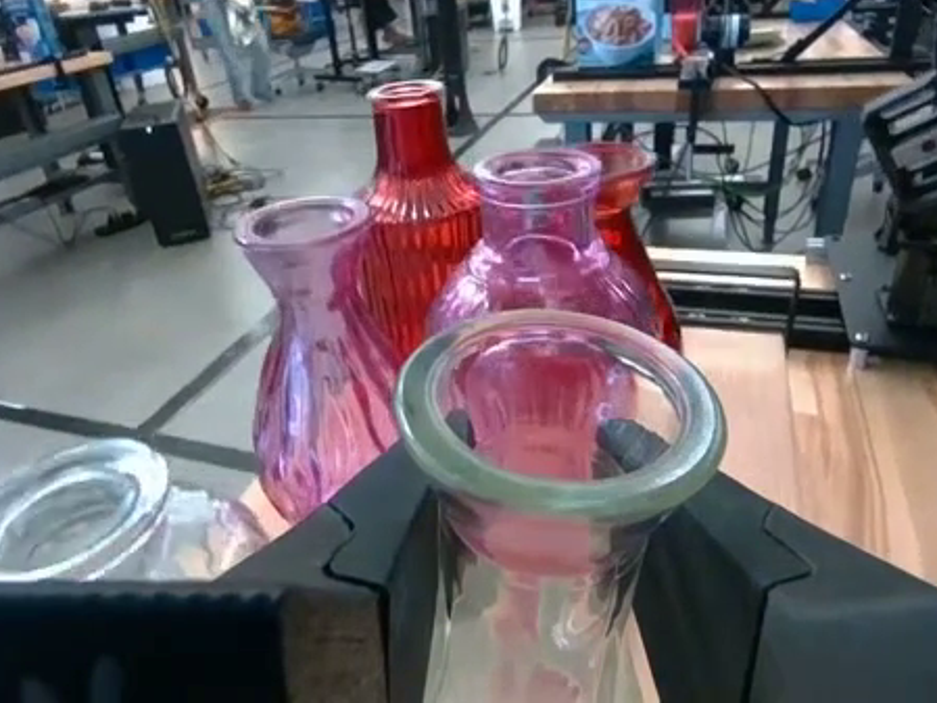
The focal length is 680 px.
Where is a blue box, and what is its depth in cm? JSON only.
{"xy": [616, 5], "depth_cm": 160.2}
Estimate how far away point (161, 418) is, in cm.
210.1
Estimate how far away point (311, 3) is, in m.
6.338
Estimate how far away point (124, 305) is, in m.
2.831
